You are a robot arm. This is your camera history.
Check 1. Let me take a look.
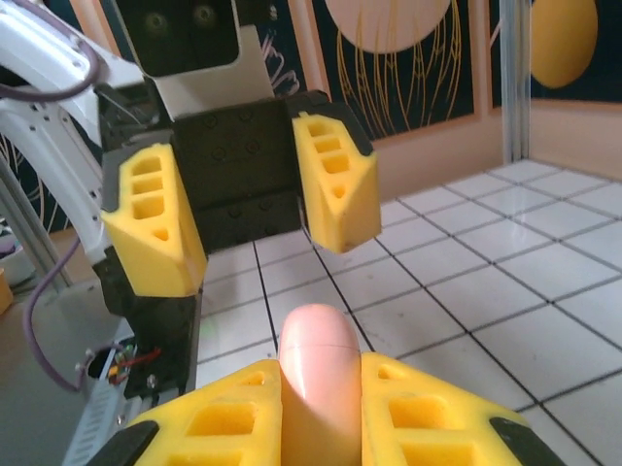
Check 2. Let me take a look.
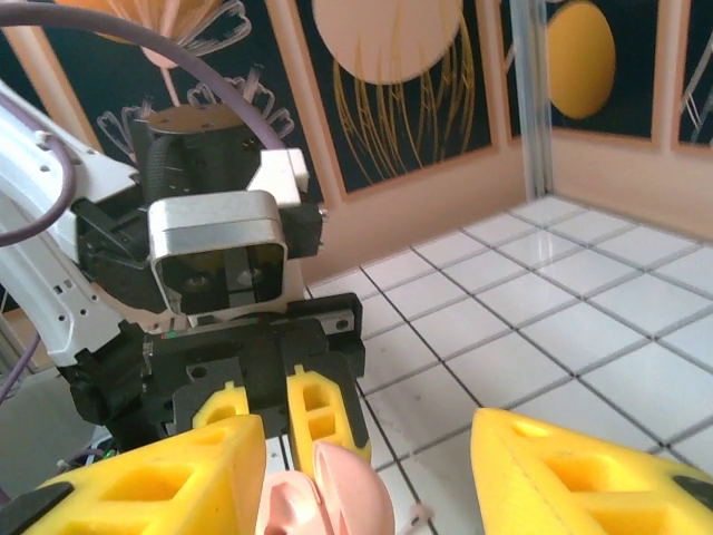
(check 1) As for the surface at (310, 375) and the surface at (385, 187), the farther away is the surface at (385, 187).
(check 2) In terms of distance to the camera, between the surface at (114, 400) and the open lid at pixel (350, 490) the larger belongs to the surface at (114, 400).
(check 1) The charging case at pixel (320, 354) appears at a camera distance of 8 cm.
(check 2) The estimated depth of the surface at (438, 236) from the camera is 82 cm.
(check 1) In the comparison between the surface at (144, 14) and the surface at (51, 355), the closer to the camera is the surface at (144, 14).
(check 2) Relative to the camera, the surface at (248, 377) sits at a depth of 19 cm.
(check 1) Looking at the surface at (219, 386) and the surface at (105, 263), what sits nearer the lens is the surface at (219, 386).
